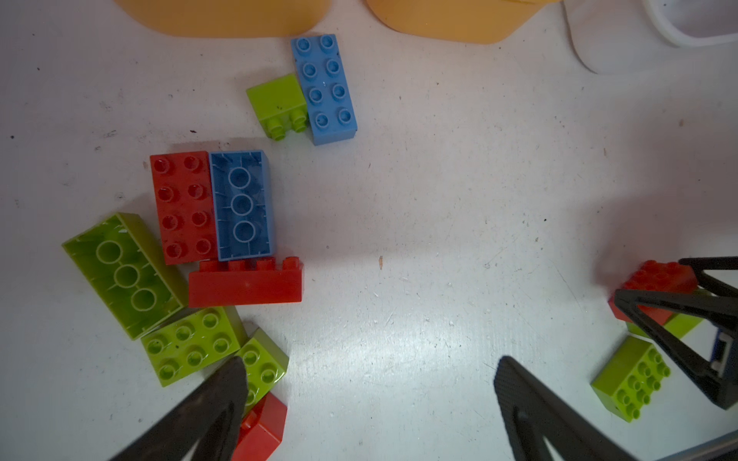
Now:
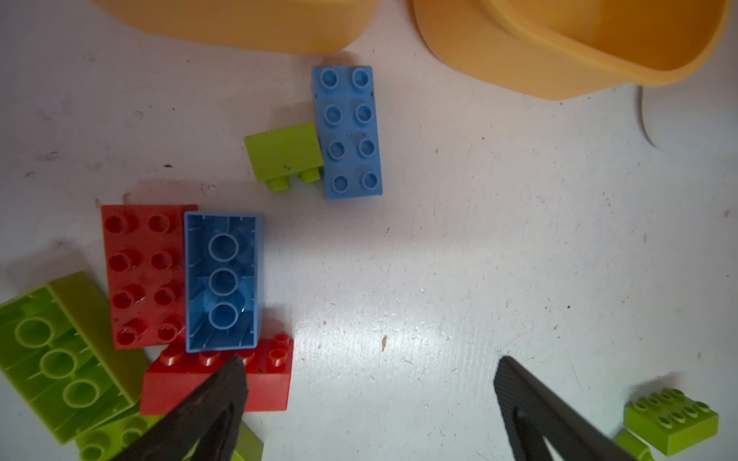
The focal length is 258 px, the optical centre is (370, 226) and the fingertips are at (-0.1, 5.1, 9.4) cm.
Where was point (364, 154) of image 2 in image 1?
[338, 96]
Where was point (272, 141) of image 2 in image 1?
[265, 89]
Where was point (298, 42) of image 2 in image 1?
[277, 24]
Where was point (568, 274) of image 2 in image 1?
[538, 190]
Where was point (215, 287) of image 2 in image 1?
[236, 209]
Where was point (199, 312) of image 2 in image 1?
[225, 229]
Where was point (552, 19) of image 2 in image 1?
out of view
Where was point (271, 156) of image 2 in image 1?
[266, 100]
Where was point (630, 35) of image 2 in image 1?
out of view
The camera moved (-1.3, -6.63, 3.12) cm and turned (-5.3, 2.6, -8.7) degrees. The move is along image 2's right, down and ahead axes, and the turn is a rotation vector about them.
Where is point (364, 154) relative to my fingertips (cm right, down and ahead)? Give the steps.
Same point in image 1: (338, 96)
Lens distortion: small, but non-square pixels can throw off triangulation
Depth by eye ~ 13.6 cm
Right of the camera ~ -0.3 cm
Down from the camera ~ -3.6 cm
From the fingertips = (right, down, depth) - fingertips = (-0.3, -3.6, 13.6) - (-0.1, 5.1, 9.4) = (-0.2, -8.7, 4.2) cm
Between the fingers? no
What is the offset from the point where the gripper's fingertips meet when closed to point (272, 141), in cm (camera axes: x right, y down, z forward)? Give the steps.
Same point in image 1: (265, 89)
Lens distortion: small
Corrected for the turn = (265, 89) rotated by (5.3, -2.6, 8.7) degrees = (270, 37)
Shift in y = 37 - 141 = -104 px
Pixels from centre = 37 - 226 = -189 px
Depth = (focal length * move down - pixels from centre * move ahead) / shift = (258 * (-6.63) - (-189) * 3.12) / (-104) = (-1710.54 - (-589.68)) / (-104) = -1120.86 / (-104) = 10.8 cm
Right of the camera ~ -4.1 cm
Down from the camera ~ -3.3 cm
From the fingertips = (right, down, depth) - fingertips = (-4.1, -3.3, 10.8) - (-0.1, 5.1, 9.4) = (-4.0, -8.4, 1.4) cm
Between the fingers? no
